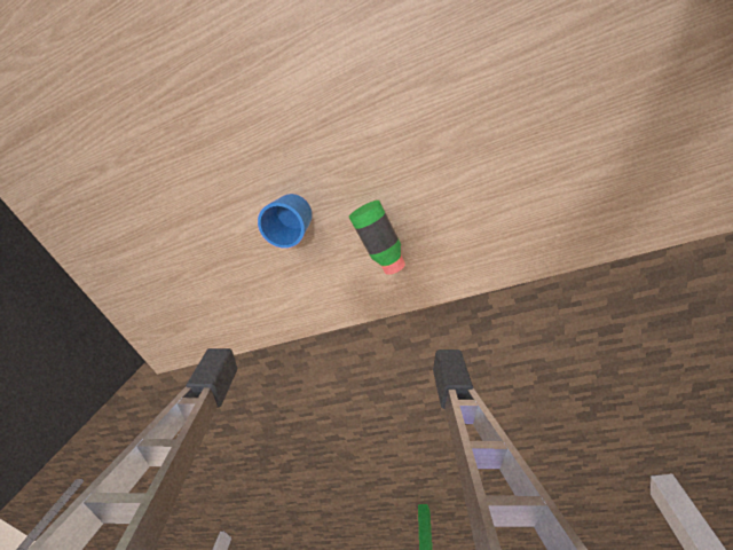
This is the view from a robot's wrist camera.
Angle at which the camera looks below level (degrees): 61°
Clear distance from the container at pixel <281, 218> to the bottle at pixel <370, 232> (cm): 5.1 centimeters
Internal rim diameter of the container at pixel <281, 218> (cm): 5.0 centimeters
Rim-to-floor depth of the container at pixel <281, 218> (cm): 4.9 centimeters
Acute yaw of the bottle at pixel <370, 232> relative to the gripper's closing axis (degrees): 62°
